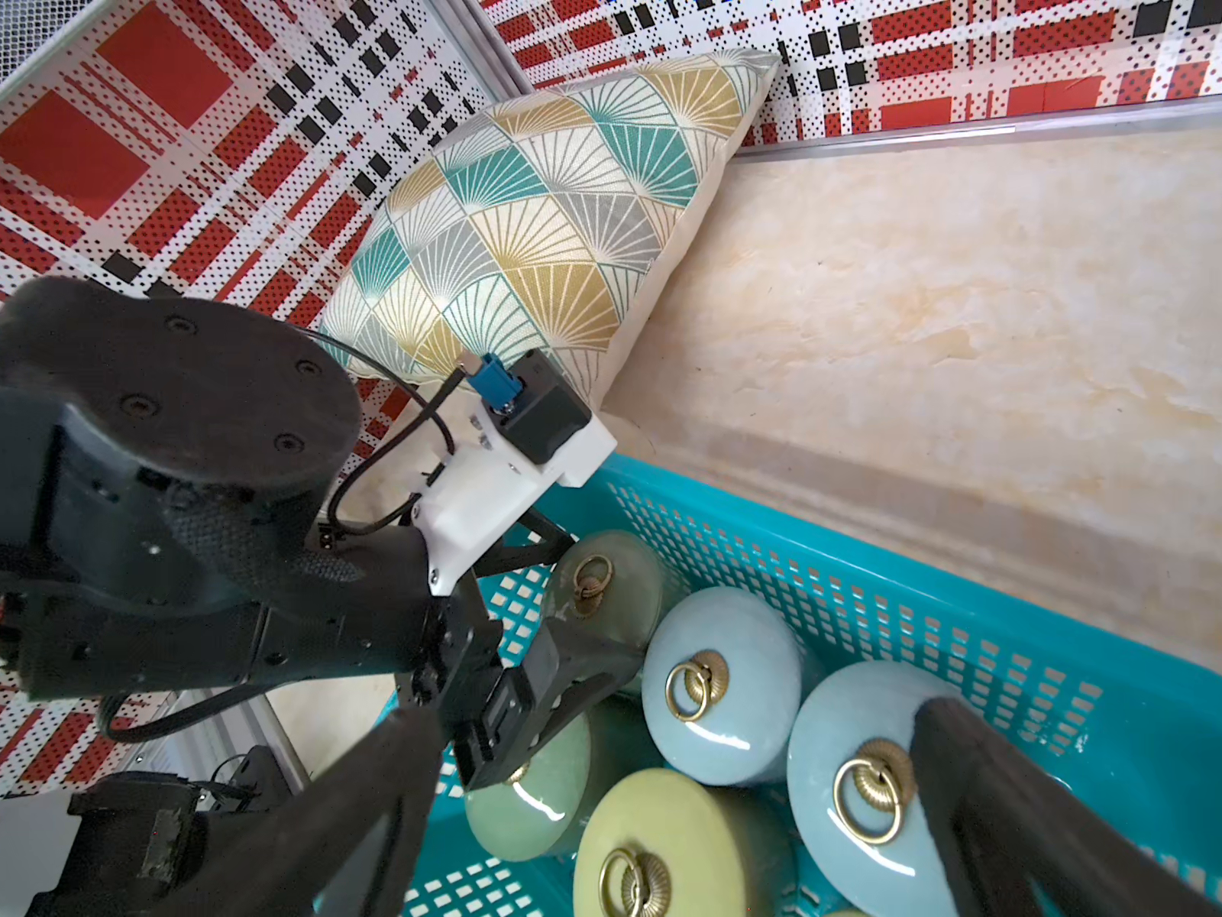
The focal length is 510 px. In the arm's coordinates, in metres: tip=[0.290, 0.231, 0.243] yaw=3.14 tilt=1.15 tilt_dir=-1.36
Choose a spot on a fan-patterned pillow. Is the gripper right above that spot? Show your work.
Fan-patterned pillow: pixel (525, 243)
Spot straight below the gripper: (827, 805)
Error right in the image ≈ -0.166 m
Error up in the image ≈ 0.356 m
Image right, in the arm's axes = (cos(yaw), sin(yaw)) = (cos(3.14), sin(3.14)) = (-1.000, 0.002)
Image up, in the arm's axes = (-sin(yaw), cos(yaw)) = (-0.002, -1.000)
Move = error right × image right + error up × image up = -0.166 × (-1.000, 0.002) + 0.356 × (-0.002, -1.000) = (0.165, -0.356) m
Goal = tip + move = (0.290, 0.231) + (0.165, -0.356) = (0.455, -0.125) m
Distance to move = √(0.165² + (-0.356)²) = 0.392 m
Lined up (within 0.02 m)? 0.392 ≥ 0.02, so no
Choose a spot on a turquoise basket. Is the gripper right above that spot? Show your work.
Turquoise basket: pixel (1181, 759)
Spot straight below the gripper: (827, 805)
Error right in the image ≈ 0.116 m
Error up in the image ≈ 0.010 m
Image right, in the arm's axes = (cos(yaw), sin(yaw)) = (cos(3.14), sin(3.14)) = (-1.000, 0.002)
Image up, in the arm's axes = (-sin(yaw), cos(yaw)) = (-0.002, -1.000)
Move = error right × image right + error up × image up = 0.116 × (-1.000, 0.002) + 0.010 × (-0.002, -1.000) = (-0.116, -0.010) m
Goal = tip + move = (0.290, 0.231) + (-0.116, -0.010) = (0.174, 0.221) m
Distance to move = √((-0.116)² + (-0.010)²) = 0.116 m
Lined up (within 0.02 m)? 0.116 ≥ 0.02, so no
